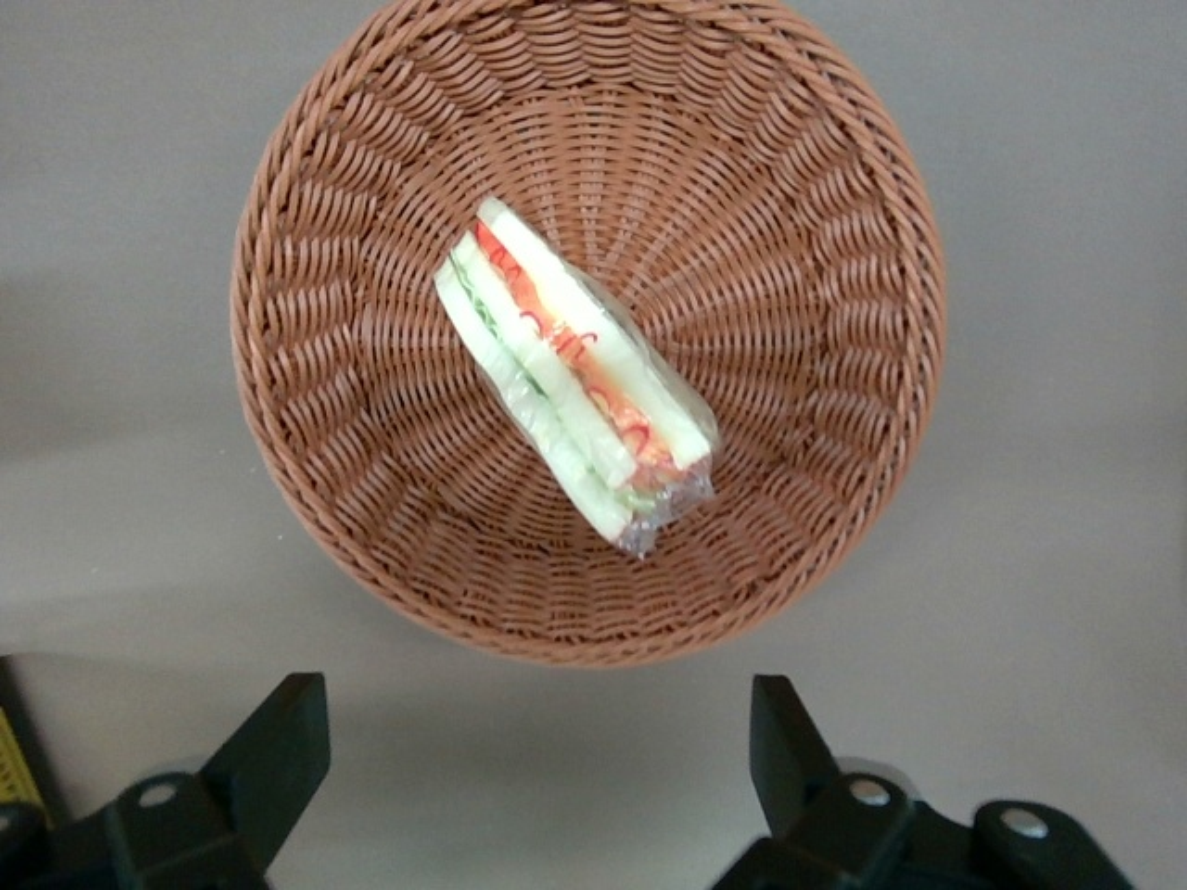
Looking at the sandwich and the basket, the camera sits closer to the sandwich.
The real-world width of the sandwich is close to 5.6 cm.
